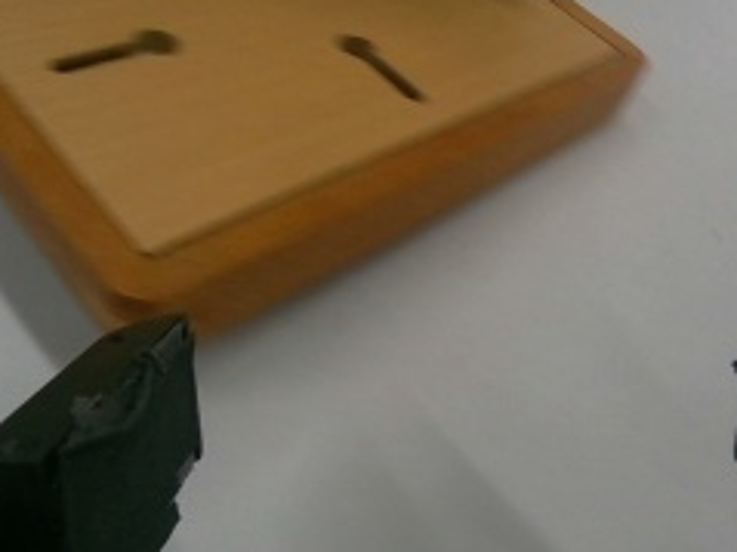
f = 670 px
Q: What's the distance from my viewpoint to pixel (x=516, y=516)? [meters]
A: 0.134 m
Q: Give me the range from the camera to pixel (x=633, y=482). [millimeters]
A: 141 mm
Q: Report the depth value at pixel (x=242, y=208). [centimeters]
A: 14.1 cm
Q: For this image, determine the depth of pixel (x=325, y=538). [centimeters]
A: 12.7 cm
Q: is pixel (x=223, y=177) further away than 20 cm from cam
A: No
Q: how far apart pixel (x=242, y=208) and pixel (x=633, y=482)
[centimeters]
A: 10.3 cm
